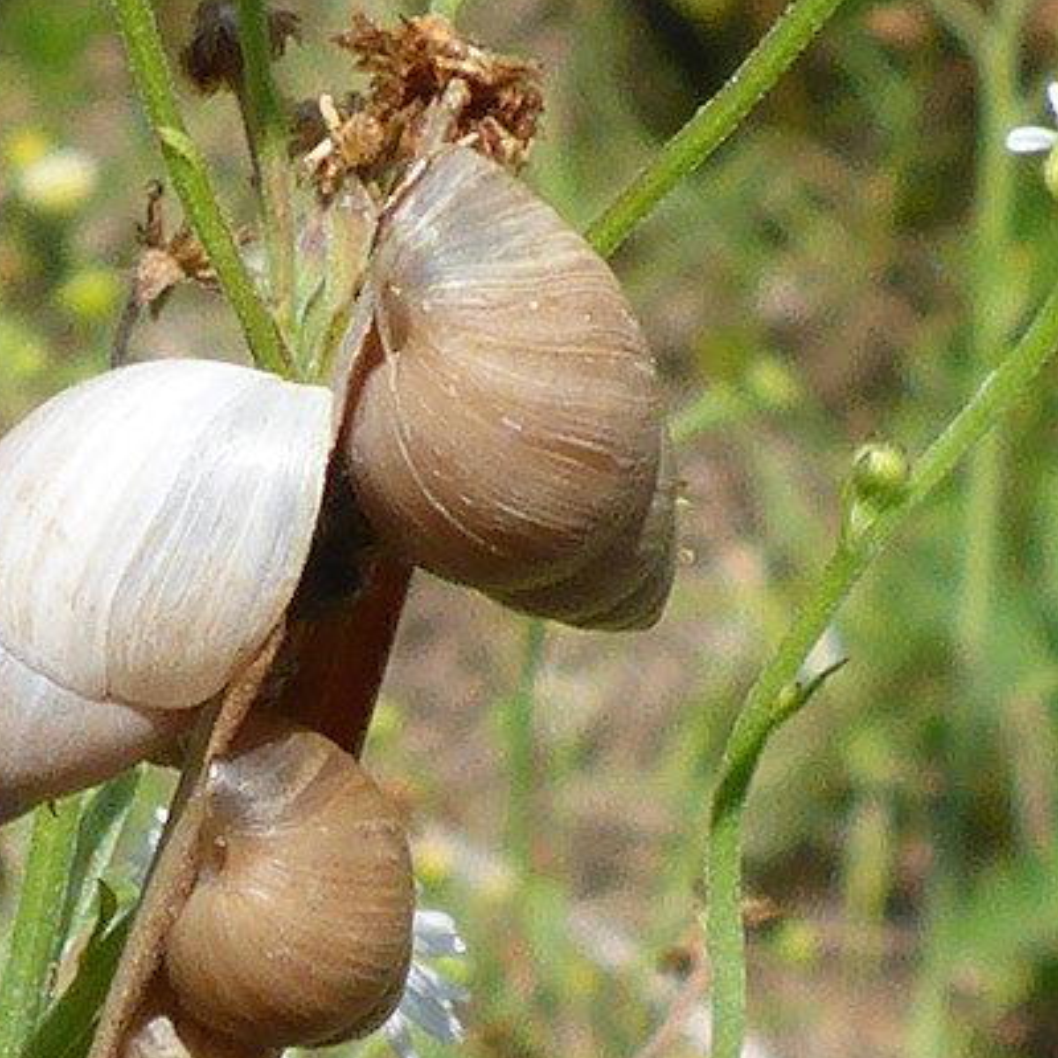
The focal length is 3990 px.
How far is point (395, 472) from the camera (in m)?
0.143
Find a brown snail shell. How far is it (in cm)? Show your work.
Pixel: (511, 406)
Edges: (427, 162), (585, 622)
Size in the image = sqrt((585 - 427)^2 + (622 - 162)^2) = 486 px
Physical size: about 1.7 cm
Depth = focal length * physical size / size in the image = 3990 * 1.7 / 486 = 14.0 cm
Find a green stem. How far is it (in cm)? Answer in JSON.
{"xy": [723, 974], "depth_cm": 16.1}
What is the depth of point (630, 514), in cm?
14.4
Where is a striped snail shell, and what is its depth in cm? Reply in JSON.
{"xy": [80, 599], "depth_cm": 14.5}
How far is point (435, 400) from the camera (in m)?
0.141
